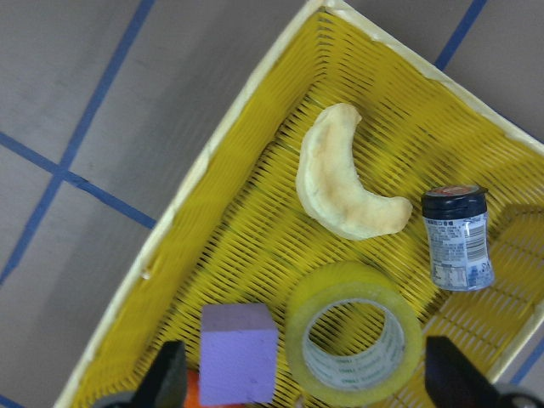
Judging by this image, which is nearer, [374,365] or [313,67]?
[313,67]

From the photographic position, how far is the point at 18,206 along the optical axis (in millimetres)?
355

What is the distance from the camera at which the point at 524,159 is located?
0.974ft

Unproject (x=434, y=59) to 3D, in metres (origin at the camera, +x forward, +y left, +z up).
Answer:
(0.328, -0.135, 0.121)

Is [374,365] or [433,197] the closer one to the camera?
[433,197]

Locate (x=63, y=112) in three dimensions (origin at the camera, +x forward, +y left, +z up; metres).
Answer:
(0.340, 0.181, 0.080)

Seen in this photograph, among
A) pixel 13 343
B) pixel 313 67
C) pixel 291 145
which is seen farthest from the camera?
pixel 13 343

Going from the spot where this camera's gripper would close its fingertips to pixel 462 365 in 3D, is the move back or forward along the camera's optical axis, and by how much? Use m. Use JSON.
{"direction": "back", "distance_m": 0.038}

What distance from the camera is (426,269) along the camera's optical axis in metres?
0.36

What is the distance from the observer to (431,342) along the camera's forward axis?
14.1 centimetres

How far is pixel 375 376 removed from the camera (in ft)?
1.09

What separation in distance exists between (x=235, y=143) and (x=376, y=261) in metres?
0.17

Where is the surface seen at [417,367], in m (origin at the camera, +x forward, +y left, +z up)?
(0.348, -0.128, -0.144)

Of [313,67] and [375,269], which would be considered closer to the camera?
[313,67]

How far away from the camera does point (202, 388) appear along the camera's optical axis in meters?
0.30

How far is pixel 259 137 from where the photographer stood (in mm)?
316

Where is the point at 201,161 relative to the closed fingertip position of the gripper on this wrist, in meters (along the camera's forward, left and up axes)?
(0.118, 0.063, 0.089)

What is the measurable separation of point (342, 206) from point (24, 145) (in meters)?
0.28

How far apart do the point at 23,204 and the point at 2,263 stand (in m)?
0.06

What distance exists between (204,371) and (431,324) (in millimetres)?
212

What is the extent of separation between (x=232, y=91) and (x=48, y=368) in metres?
0.32

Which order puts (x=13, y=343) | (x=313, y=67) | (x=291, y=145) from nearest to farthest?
(x=313, y=67) < (x=291, y=145) < (x=13, y=343)

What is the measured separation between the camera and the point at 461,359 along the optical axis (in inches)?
4.93

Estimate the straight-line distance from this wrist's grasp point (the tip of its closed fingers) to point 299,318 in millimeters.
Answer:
155

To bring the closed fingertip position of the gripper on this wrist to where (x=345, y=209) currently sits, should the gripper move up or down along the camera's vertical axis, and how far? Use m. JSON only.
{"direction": "up", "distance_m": 0.055}

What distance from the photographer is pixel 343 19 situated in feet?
0.89

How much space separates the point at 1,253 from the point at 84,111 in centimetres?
15.6
